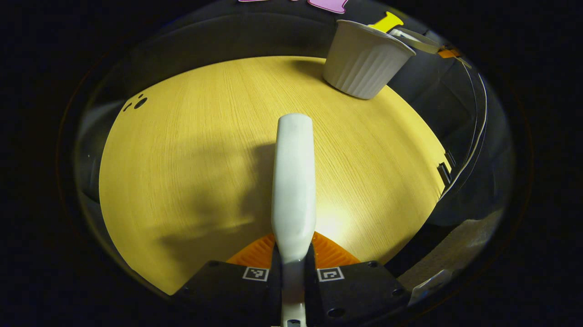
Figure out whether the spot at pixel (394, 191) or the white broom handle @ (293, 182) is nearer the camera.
the white broom handle @ (293, 182)
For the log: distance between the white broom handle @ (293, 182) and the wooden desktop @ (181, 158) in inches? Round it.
7 inches
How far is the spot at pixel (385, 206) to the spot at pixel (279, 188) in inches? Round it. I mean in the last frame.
8 inches
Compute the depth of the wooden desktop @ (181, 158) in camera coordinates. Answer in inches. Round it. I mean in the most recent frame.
7 inches
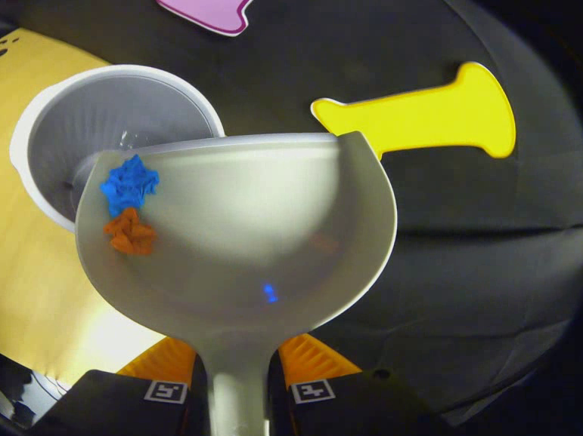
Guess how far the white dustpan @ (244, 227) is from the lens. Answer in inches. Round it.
7 inches
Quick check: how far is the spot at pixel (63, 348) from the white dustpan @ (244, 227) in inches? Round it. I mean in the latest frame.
18 inches
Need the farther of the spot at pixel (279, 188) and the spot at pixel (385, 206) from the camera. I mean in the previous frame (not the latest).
the spot at pixel (385, 206)
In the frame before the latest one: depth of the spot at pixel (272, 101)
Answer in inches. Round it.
9 inches
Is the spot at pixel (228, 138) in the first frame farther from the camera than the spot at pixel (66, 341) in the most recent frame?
no
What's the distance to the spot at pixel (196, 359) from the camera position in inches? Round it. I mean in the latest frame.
3 inches
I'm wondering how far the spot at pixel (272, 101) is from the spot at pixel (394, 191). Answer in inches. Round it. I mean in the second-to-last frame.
12 inches
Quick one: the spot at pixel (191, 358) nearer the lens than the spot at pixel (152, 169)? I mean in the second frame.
yes
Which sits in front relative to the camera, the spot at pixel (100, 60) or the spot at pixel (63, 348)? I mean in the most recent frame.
the spot at pixel (63, 348)
